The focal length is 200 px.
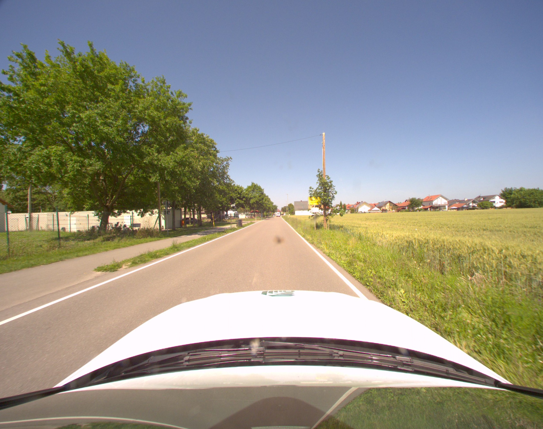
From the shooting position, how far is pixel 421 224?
16448 millimetres

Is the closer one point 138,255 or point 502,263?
point 502,263

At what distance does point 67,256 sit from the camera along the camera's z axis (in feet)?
24.9

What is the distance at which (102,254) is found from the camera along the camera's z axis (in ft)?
27.5

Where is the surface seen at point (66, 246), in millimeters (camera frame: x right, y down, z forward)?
(-9480, 1477, 9209)

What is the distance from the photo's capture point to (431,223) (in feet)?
55.2

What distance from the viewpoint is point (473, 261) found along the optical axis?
3980 mm

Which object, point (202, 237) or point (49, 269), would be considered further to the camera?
point (202, 237)

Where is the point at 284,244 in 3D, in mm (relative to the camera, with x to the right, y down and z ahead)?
(488, 1566, 10410)

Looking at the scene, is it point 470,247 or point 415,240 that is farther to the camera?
point 415,240

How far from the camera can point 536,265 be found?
3374mm

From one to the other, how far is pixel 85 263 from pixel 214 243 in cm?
531

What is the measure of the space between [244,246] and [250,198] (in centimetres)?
5102

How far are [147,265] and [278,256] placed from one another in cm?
424

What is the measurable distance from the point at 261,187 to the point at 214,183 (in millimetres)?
30148

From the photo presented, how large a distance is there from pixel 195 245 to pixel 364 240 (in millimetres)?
8240

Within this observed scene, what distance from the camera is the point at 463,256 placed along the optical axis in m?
4.55

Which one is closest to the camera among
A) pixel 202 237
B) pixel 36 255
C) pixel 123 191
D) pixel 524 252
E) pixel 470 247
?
pixel 524 252

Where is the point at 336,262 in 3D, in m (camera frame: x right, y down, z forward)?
(1.91, 1.50, 6.30)

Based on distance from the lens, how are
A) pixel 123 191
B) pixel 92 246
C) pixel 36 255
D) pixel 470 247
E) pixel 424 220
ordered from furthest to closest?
pixel 424 220, pixel 123 191, pixel 92 246, pixel 36 255, pixel 470 247

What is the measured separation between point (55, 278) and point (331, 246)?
8757 millimetres

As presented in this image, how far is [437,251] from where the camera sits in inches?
210

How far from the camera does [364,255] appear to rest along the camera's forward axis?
6231mm
